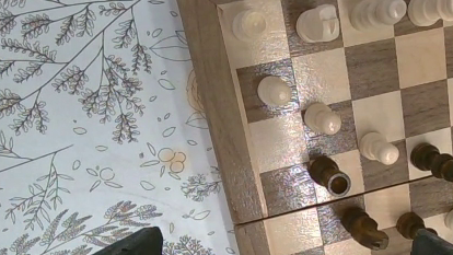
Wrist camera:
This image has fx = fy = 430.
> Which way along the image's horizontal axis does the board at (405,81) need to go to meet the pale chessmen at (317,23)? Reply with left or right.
left
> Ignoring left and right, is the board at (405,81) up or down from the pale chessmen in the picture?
down
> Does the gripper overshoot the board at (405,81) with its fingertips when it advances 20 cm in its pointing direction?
yes
